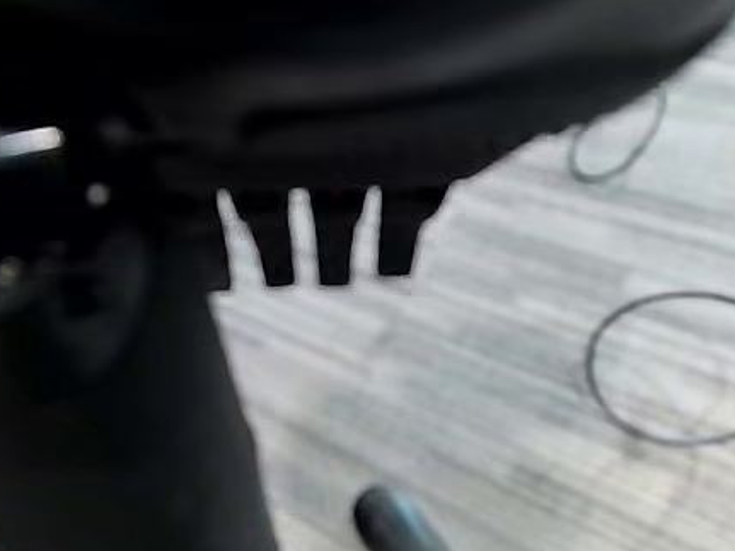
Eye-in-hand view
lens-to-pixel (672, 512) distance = 504 millimeters
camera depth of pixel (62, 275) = 62 millimeters
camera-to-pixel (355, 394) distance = 609 millimeters
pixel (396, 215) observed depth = 109 millimeters
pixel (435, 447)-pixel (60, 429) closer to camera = pixel (60, 429)
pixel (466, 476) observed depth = 548 millimeters
